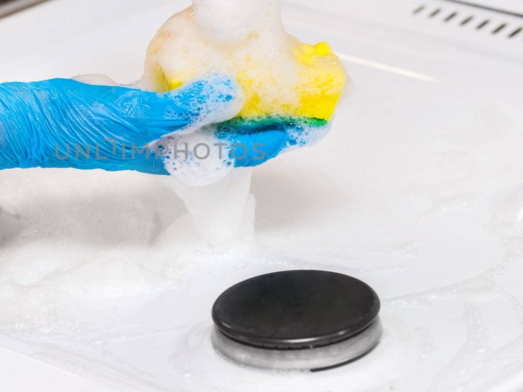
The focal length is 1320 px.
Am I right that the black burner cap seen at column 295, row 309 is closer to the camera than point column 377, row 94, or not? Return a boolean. True
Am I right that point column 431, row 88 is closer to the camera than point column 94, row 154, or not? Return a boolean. False
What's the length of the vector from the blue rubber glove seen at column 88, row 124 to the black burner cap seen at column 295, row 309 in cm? 18.5 cm
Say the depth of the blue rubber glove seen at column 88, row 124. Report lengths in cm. 85.6 cm
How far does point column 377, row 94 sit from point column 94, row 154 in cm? 29.6 cm
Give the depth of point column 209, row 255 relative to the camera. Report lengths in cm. 92.6 cm
